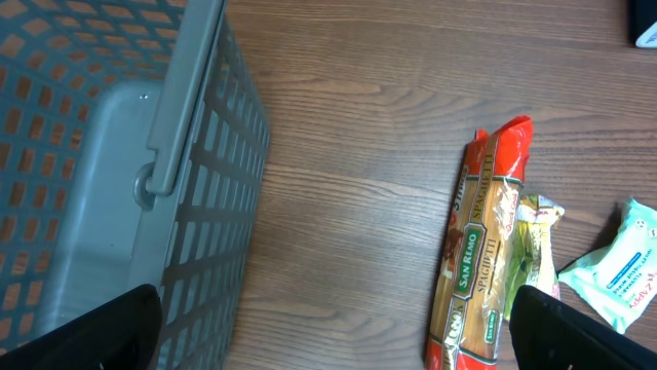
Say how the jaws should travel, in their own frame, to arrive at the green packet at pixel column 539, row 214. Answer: Using the gripper's own axes, the move from the fingertips to the green packet at pixel column 539, row 214 is 21.7 centimetres right, 10.5 centimetres down and 22.6 centimetres forward.
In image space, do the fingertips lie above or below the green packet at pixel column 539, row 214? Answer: In the 2D image, the fingertips are below the green packet at pixel column 539, row 214.
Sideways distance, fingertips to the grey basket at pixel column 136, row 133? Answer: Measured left/right from the fingertips, the grey basket at pixel column 136, row 133 sits 26.1 centimetres left.
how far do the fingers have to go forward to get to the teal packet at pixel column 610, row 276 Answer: Projected onto the approach axis, the distance from the fingertips to the teal packet at pixel column 610, row 276 comes to 20.3 centimetres.
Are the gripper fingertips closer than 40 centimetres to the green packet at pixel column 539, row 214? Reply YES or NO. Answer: YES
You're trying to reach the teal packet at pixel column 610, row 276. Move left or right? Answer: Relative to the end effector, the teal packet at pixel column 610, row 276 falls on the right.
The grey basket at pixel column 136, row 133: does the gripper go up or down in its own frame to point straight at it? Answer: For pointing at the grey basket at pixel column 136, row 133, the required vertical shift in gripper coordinates is down.
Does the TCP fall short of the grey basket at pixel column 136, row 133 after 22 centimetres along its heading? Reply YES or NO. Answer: YES
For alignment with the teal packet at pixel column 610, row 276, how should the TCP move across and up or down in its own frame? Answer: To line the gripper up with the teal packet at pixel column 610, row 276 in its own frame, it should move 29.8 centimetres right and 16.9 centimetres down.
